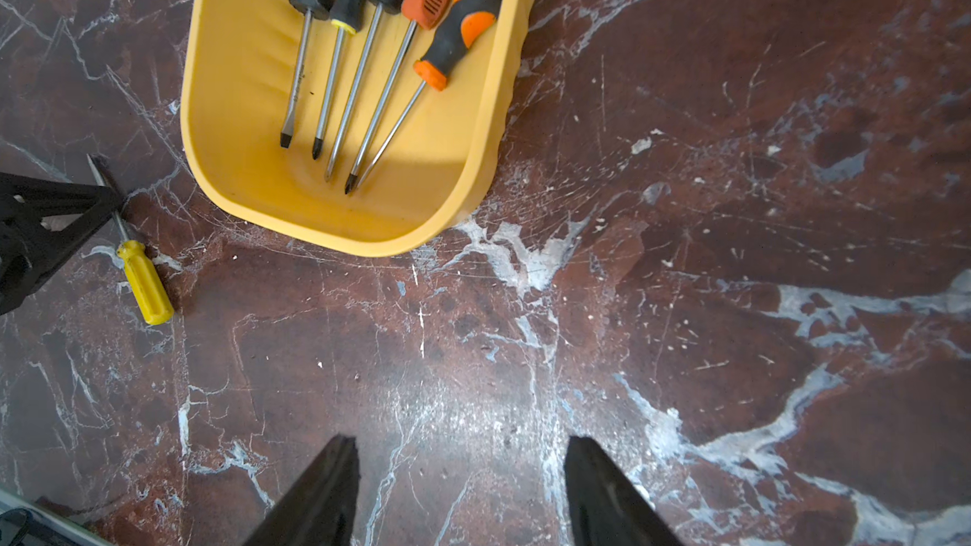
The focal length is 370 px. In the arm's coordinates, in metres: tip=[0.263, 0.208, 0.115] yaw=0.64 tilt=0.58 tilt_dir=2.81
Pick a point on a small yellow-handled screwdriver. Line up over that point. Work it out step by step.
Small yellow-handled screwdriver: at (142, 274)
Where the gripper would land: (532, 342)
Offset right in the image ~ -0.289 m
Offset up in the image ~ 0.026 m
Image right, in the arm's axes = (cos(yaw), sin(yaw)) = (cos(0.64), sin(0.64)) = (0.802, 0.597)
Image up, in the arm's axes = (-sin(yaw), cos(yaw)) = (-0.597, 0.802)
Move = offset right * image right + offset up * image up = -0.289 * (0.802, 0.597) + 0.026 * (-0.597, 0.802) = (-0.247, -0.152) m
Goal = tip + move = (0.263, 0.208) + (-0.247, -0.152) = (0.016, 0.056) m
Distance to move = sqrt((-0.247)**2 + (-0.152)**2) = 0.290 m
Lined up already (within 0.02 m)? 0.290 >= 0.02, so no
